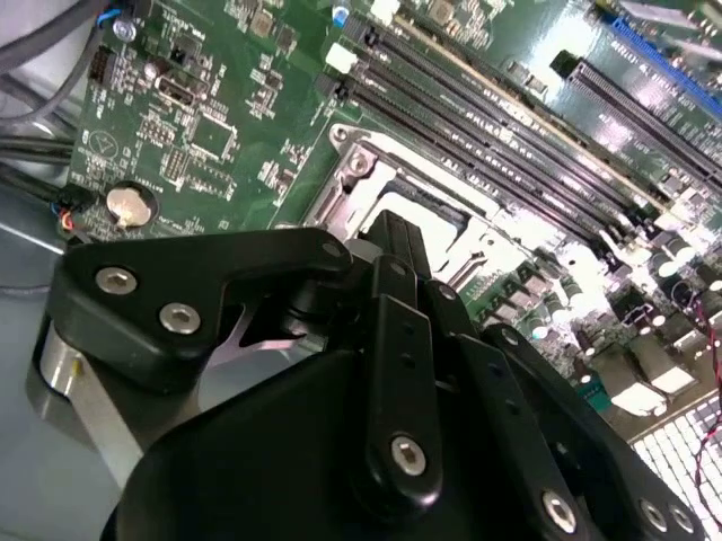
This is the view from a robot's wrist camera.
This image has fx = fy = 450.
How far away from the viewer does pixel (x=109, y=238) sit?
221 mm
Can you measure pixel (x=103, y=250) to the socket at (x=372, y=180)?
125 mm
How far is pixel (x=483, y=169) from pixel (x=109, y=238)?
182 mm
